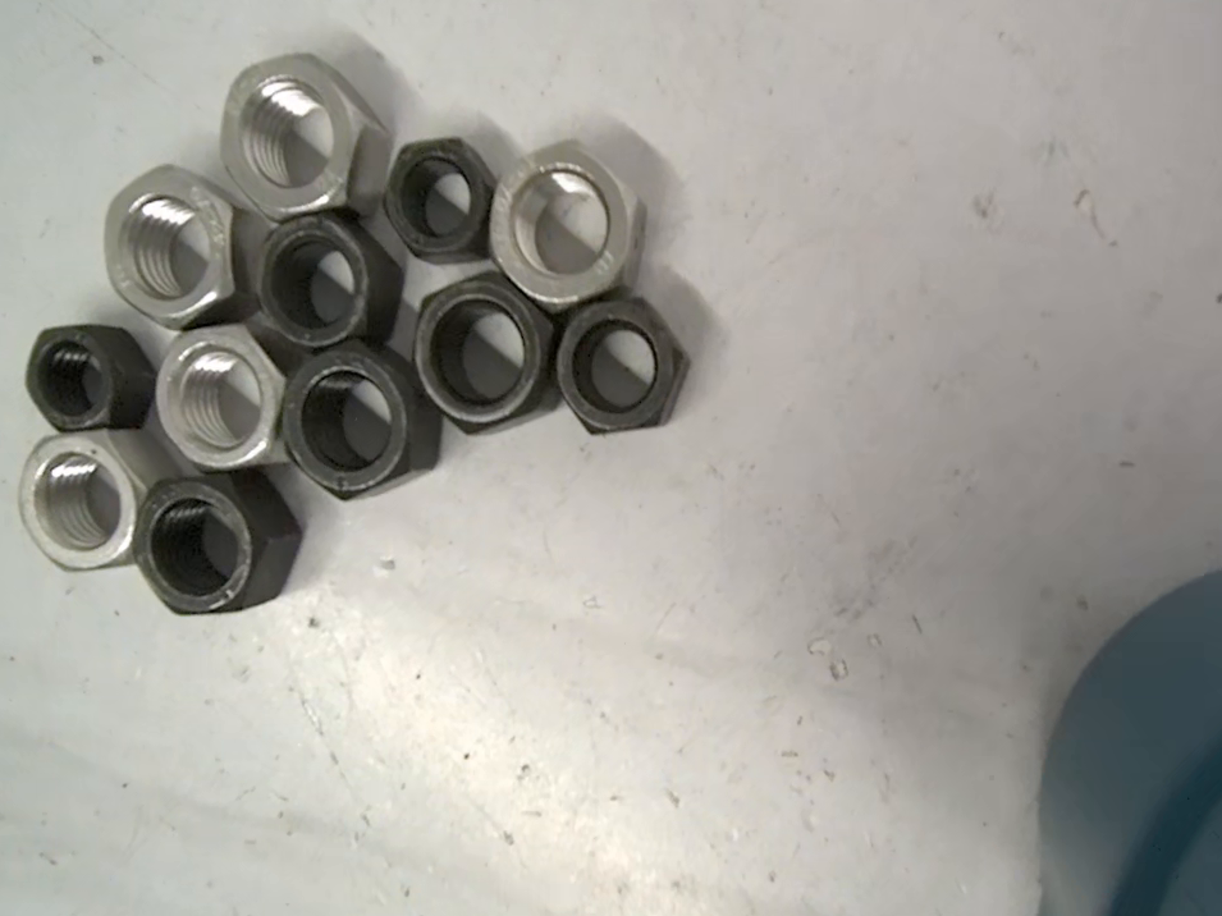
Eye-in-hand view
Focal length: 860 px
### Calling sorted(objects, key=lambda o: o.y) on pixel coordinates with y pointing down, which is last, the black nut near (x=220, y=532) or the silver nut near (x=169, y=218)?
the black nut

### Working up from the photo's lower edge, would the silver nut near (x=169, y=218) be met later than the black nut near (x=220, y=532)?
yes

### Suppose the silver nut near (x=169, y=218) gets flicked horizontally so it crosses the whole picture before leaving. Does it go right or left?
right

